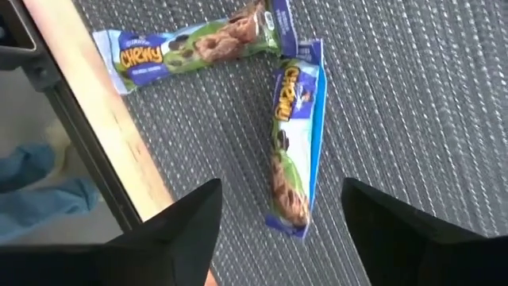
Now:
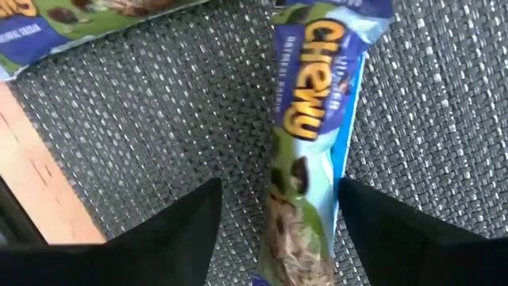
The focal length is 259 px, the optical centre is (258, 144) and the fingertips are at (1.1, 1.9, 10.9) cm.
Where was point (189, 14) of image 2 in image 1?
[235, 60]
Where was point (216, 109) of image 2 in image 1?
[248, 112]
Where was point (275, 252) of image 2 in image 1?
[273, 188]
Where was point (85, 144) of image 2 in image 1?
[165, 133]
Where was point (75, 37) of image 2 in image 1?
[174, 72]
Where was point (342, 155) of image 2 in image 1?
[318, 138]
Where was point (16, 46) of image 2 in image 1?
[141, 76]
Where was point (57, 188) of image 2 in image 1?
[143, 161]
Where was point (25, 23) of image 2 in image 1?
[152, 65]
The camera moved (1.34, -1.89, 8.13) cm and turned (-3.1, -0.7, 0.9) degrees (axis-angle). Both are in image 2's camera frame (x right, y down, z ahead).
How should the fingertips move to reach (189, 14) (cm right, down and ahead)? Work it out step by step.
In image 1: (235, 60)
Lens distortion: small
Corrected for the turn = (235, 60) rotated by (3.1, 0.7, -0.9) degrees = (236, 45)
Shift in x = 236 − 189 = 47 px
Pixels from centre = 236 − 258 = -22 px
Depth = (focal length × move right − pixels from centre × move ahead) / shift = (259 × 1.34 − (-22) × 8.13) / 47 = (347.06 − (-178.86)) / 47 = 525.92 / 47 = 11.2 cm
Right of the camera = (x − centre x) × depth / focal length = (189 − 258) × 11.2 / 259 = -3.0 cm
Down from the camera = (y − centre y) × depth / focal length = (14 − 144) × 11.2 / 259 = -5.6 cm
From the fingertips = (right, down, depth) − fingertips = (-3.0, -5.6, 11.2) − (1.1, 1.9, 10.9) = (-4.1, -7.5, 0.3) cm
Between the fingers? no
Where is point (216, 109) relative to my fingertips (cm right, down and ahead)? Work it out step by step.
In image 1: (248, 112)
Lens distortion: small
Corrected for the turn = (248, 112) rotated by (3.1, 0.7, -0.9) degrees = (250, 98)
Shift in x = 250 − 216 = 34 px
Pixels from centre = 250 − 258 = -8 px
Depth = (focal length × move right − pixels from centre × move ahead) / shift = (259 × 1.34 − (-8) × 8.13) / 34 = (347.06 − (-65.04)) / 34 = 412.1 / 34 = 12.1 cm
Right of the camera = (x − centre x) × depth / focal length = (216 − 258) × 12.1 / 259 = -2.0 cm
Down from the camera = (y − centre y) × depth / focal length = (109 − 144) × 12.1 / 259 = -1.6 cm
From the fingertips = (right, down, depth) − fingertips = (-2.0, -1.6, 12.1) − (1.1, 1.9, 10.9) = (-3.1, -3.5, 1.2) cm
Between the fingers? no
